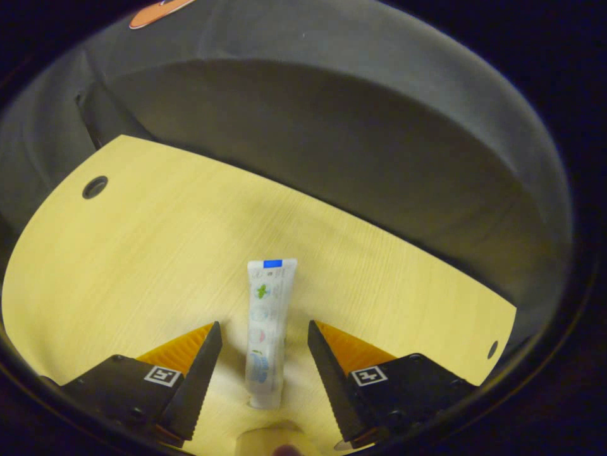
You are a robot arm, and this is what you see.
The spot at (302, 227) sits 24.6 centimeters from the camera.
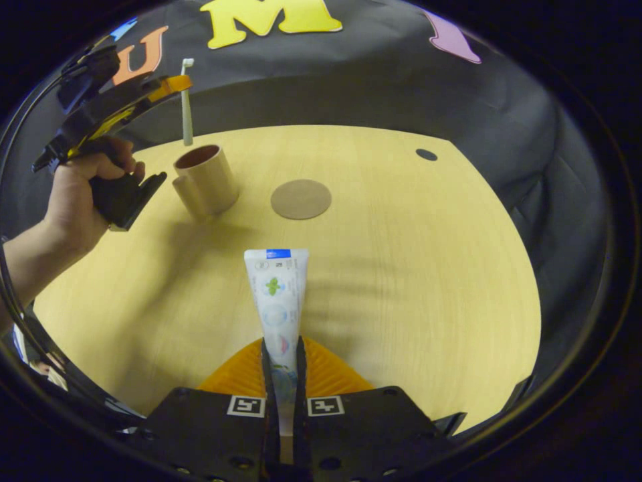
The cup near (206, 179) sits 25.1 centimeters from the camera.
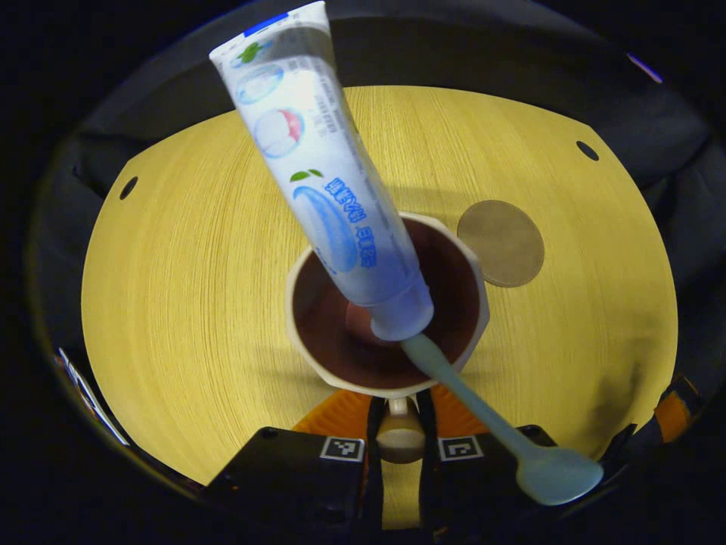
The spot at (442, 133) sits 24.6 centimeters from the camera.
